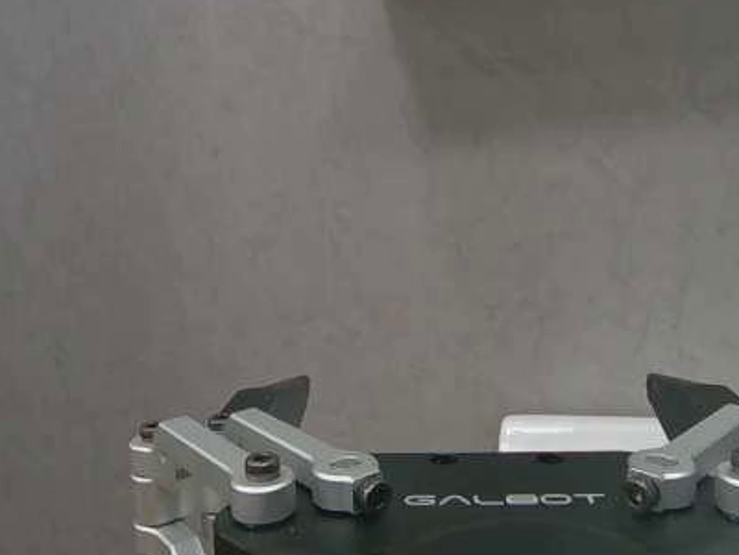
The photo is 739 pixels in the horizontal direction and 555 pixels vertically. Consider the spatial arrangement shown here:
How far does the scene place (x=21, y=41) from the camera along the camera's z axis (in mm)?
711

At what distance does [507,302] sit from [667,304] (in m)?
0.130

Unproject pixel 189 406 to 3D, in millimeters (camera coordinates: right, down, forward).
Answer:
(-174, 124, 738)

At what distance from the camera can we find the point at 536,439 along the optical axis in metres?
0.585

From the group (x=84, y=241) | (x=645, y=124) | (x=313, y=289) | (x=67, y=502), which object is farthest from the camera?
(x=67, y=502)

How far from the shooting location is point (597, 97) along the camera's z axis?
21.10 inches

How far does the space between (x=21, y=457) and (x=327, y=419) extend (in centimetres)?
37.8

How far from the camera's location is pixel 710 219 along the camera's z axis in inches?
20.85

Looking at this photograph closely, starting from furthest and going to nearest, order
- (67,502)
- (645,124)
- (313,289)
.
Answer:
(67,502) → (313,289) → (645,124)

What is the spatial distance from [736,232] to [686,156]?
70 mm

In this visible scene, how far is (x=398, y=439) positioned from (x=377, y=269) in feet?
0.520

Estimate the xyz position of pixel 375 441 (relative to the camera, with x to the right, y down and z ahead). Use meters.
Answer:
(0.008, 0.147, 0.671)

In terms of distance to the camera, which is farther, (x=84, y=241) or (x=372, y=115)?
(x=84, y=241)

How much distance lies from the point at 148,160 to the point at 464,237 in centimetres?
31.0

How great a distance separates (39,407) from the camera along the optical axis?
81.7 cm

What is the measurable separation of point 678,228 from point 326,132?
303 mm

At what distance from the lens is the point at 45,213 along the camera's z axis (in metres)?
0.750

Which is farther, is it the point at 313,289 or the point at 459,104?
the point at 313,289

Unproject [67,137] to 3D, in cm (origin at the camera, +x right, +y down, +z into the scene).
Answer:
(-29.0, -13.6, 71.9)

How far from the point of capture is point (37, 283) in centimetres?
77.6

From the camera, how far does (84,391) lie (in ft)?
2.592

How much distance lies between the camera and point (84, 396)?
2.597 ft

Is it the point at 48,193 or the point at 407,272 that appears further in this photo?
the point at 48,193
